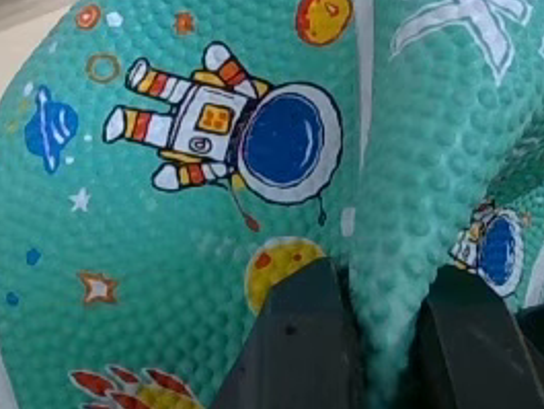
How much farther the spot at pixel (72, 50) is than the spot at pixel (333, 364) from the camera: 56 mm.
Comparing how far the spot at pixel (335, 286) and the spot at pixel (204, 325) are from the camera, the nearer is the spot at pixel (335, 286).
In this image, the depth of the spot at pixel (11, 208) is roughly 117 mm.
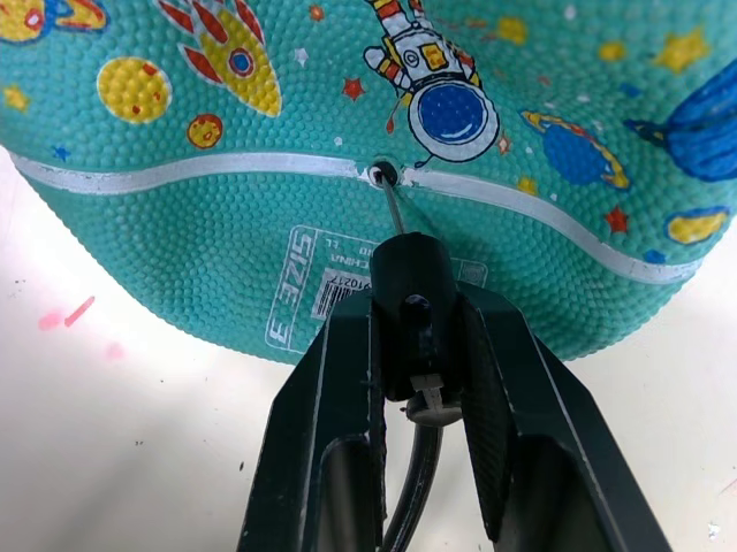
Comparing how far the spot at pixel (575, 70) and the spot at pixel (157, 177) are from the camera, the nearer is the spot at pixel (575, 70).
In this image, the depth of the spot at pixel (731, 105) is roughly 59 mm.
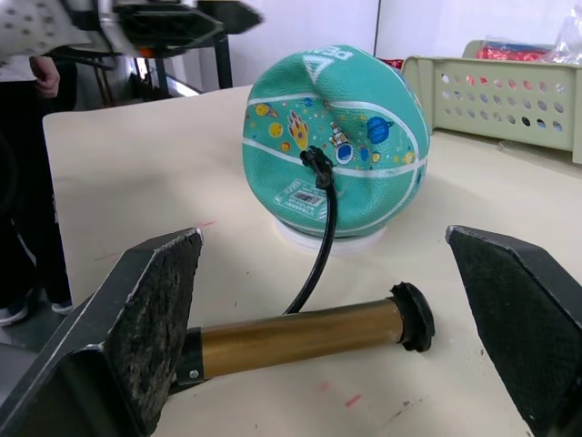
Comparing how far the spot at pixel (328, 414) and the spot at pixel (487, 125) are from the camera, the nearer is the spot at pixel (328, 414).
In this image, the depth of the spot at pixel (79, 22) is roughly 297 mm.
